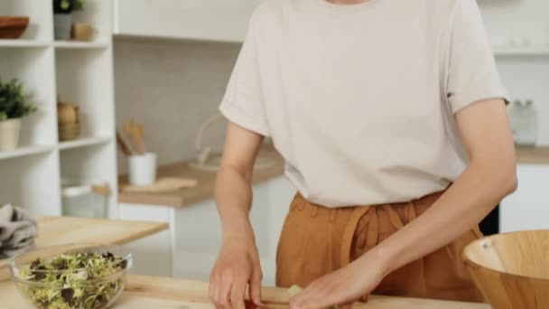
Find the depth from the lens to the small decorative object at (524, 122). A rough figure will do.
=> 16 ft.
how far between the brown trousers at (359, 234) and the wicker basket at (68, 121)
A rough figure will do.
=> 4 ft.
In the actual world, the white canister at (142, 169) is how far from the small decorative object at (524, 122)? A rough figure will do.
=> 6 ft.
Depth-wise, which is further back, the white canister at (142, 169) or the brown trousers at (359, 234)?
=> The white canister.
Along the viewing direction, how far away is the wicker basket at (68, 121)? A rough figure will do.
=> 12 ft.
